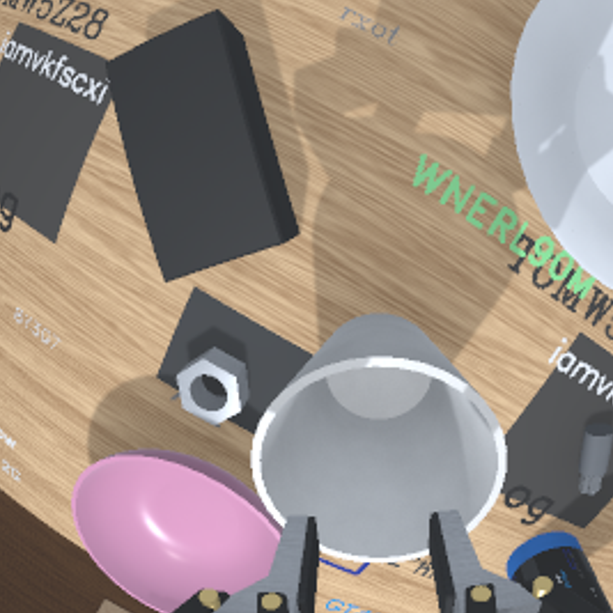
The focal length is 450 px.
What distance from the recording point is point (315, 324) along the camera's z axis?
8.63 inches

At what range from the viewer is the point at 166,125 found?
0.167m

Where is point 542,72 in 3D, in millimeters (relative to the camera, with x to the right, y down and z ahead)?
(98, -103, 157)

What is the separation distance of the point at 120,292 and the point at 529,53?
0.230 m

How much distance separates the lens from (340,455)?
0.634 feet

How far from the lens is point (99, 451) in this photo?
0.265m

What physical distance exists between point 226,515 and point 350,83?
0.250m

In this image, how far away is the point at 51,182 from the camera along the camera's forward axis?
8.75 inches

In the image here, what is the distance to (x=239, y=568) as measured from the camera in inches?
10.29

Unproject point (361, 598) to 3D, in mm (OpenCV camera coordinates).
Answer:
(32, 204, 268)

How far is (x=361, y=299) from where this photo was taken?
0.212m

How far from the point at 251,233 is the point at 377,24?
4.48 inches

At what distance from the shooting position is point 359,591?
0.266m
